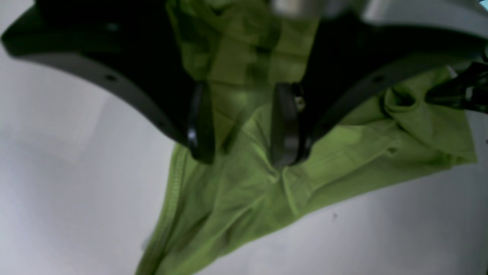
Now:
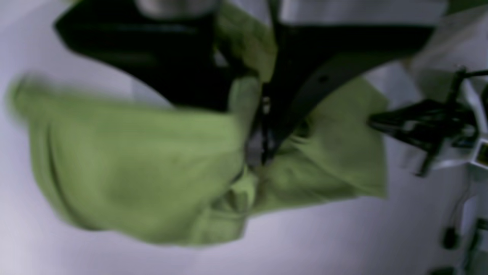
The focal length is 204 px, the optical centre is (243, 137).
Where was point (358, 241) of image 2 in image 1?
[448, 238]
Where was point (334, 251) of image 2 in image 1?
[432, 259]
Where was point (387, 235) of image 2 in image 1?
[466, 221]
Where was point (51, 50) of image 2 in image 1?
[118, 132]
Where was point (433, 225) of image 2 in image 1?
out of view
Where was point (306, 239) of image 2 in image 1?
[406, 258]
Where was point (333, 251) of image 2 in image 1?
[431, 260]
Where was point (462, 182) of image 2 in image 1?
out of view
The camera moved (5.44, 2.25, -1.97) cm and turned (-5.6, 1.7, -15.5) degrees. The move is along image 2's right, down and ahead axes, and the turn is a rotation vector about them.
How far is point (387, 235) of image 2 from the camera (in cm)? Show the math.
In image 1: (466, 221)
Lens distortion: too large to triangulate
Depth by eye ~ 38.4 cm
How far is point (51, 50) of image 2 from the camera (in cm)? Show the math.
In image 1: (118, 132)
Lens distortion: small
Without the rotation = (118, 132) rotated by (5.6, -1.7, 15.5) degrees = (116, 77)
Disparity in x = 116 - 51 = 65 px
Pixels from centre = 116 - 243 = -127 px
Depth = (focal length * move right - pixels from centre * move ahead) / disparity = (204 * 5.44 - (-127) * (-1.97)) / 65 = (1109.76 - 250.19) / 65 = 859.57 / 65 = 13.2 cm
